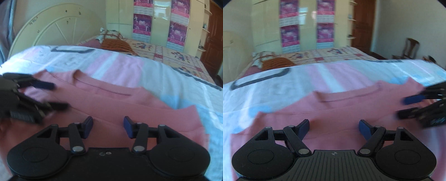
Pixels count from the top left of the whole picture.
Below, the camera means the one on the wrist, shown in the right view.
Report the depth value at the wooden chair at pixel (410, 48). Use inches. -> Somewhere near 72.6 in.
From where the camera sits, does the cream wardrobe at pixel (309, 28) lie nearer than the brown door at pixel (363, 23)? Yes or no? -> Yes.
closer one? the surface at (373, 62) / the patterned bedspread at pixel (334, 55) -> The surface at (373, 62) sits closer.
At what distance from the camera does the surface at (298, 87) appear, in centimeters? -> About 24.4 cm.
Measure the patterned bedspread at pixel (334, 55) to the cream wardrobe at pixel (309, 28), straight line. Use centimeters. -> roughly 105.1 cm
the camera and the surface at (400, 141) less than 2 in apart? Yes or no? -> No.
